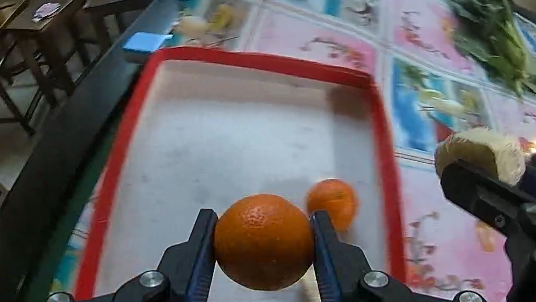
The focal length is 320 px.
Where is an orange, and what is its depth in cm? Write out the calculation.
Pixel: (263, 242)
Edges: (213, 242), (313, 242)
Span in the image = 313 - 213 = 100 px
True span ≈ 3.1 cm
Distance from the camera = focal length × true span / span in the image = 320 × 3.1 / 100 = 9.9 cm
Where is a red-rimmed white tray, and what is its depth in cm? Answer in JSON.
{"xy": [216, 126], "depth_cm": 25.1}
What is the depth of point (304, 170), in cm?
23.6
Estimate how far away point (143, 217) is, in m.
0.204
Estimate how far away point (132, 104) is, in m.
0.223
